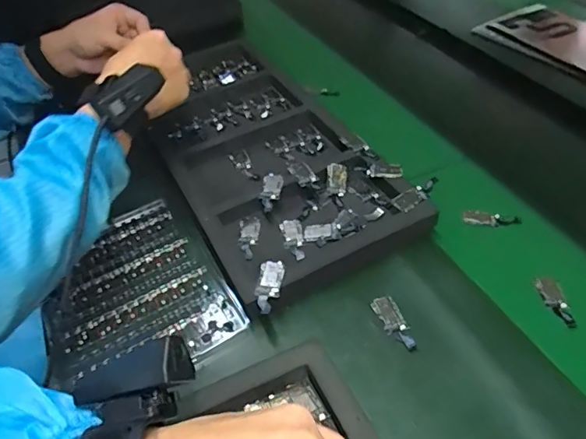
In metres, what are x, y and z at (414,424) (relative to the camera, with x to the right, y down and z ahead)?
(0.097, 0.163, 0.393)

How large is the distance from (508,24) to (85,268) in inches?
33.53

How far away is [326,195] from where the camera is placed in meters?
0.560

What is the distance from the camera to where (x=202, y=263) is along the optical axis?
518 millimetres

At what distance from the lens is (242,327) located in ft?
1.500

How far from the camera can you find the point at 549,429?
38.6cm

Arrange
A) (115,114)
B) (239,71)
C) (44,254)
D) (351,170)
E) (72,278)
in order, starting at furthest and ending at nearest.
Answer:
(239,71) → (351,170) → (72,278) → (115,114) → (44,254)

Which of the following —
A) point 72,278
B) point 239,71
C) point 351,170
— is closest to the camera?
point 72,278

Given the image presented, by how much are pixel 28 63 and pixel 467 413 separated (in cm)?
65.3

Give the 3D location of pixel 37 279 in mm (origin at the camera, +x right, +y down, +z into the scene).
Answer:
(-200, 47, 382)

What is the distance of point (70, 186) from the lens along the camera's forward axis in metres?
0.401

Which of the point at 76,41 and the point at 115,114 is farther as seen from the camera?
the point at 76,41

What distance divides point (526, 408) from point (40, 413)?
35.5 cm

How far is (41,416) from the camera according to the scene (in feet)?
0.901

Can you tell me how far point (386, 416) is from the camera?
400mm

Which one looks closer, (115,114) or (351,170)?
(115,114)

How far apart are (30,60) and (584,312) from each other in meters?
0.764

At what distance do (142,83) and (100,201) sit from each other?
0.114 m

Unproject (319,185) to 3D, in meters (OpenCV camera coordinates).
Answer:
(0.031, -0.039, 0.561)

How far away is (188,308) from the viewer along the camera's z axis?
48.1cm

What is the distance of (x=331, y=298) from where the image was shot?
0.470m

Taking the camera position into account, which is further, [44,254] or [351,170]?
[351,170]

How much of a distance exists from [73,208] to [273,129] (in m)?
0.305
